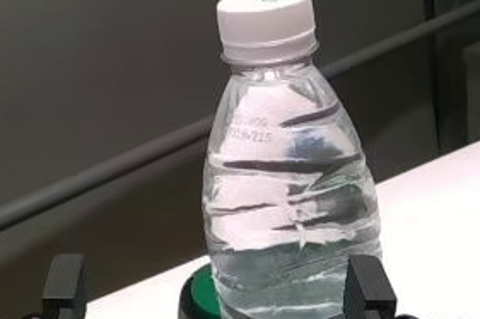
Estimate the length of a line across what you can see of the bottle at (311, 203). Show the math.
True span ≈ 6.1 cm
Edges: (203, 209), (376, 200)
Span in pixels = sqrt((376 - 203)^2 + (209 - 200)^2) = 173 px
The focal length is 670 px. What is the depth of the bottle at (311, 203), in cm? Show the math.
Depth = focal length * true span / span in pixels = 670 * 6.1 / 173 = 23.6 cm
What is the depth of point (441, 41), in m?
1.451
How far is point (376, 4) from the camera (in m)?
1.274
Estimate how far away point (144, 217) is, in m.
1.018
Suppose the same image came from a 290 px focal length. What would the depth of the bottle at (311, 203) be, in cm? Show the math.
Depth = focal length * true span / span in pixels = 290 * 6.1 / 173 = 10.2 cm
